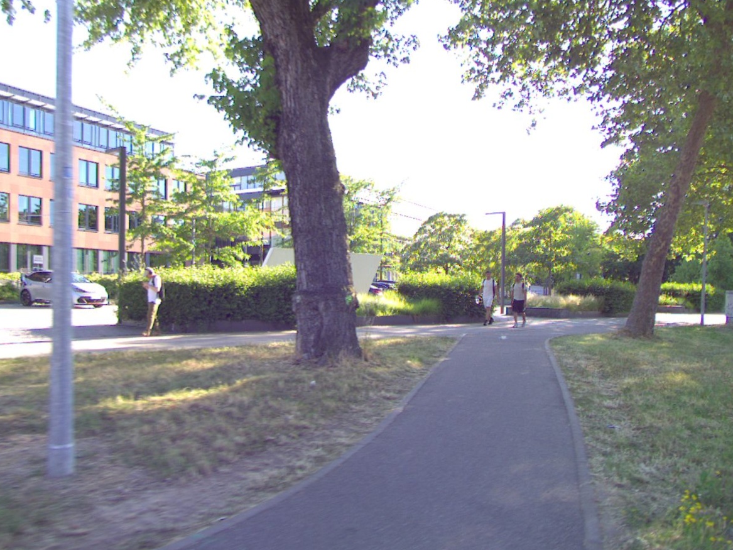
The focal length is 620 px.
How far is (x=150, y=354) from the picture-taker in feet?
32.8

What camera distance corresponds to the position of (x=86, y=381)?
7403mm

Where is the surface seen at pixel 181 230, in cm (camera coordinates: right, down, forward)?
(-1139, -265, 3753)

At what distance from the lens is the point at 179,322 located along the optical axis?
14.9 m

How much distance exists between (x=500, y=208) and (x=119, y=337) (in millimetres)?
21002

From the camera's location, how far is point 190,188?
126 ft

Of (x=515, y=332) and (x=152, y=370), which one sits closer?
(x=152, y=370)

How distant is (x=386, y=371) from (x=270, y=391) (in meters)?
2.26

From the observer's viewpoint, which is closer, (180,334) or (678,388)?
(678,388)

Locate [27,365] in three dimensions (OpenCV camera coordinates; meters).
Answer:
(-4.84, 1.24, 8.45)

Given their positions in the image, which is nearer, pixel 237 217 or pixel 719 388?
pixel 719 388

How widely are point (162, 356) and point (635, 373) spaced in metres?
7.52

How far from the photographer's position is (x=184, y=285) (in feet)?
48.3

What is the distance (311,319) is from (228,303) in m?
6.39

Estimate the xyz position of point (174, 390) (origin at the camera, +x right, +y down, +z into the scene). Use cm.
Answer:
(-225, 130, 710)

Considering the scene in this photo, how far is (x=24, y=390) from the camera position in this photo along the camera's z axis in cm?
667

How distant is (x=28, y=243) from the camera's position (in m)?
48.5

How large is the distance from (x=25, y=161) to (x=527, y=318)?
42651 millimetres

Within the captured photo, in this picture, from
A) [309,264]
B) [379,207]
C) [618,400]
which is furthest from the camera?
[379,207]

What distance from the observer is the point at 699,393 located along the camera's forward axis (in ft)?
27.8

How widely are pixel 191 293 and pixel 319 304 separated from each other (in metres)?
6.38

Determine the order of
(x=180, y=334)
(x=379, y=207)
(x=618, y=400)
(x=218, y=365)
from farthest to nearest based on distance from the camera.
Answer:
(x=379, y=207) > (x=180, y=334) > (x=218, y=365) > (x=618, y=400)

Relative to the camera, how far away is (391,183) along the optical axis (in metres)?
57.1
